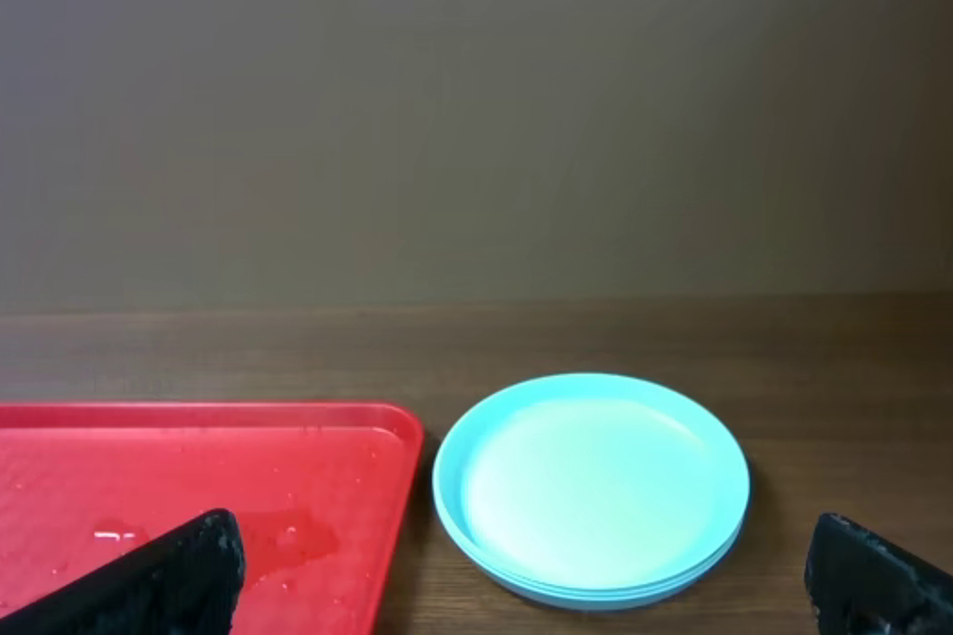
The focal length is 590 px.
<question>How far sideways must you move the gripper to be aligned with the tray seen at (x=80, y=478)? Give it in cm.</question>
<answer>Should be 29.6 centimetres to the left.</answer>
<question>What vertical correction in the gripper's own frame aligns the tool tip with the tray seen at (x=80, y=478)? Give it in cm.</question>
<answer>The gripper should go 18.2 centimetres down.</answer>
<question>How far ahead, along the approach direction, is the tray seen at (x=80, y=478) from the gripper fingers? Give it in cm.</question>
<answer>23.5 centimetres or so.</answer>
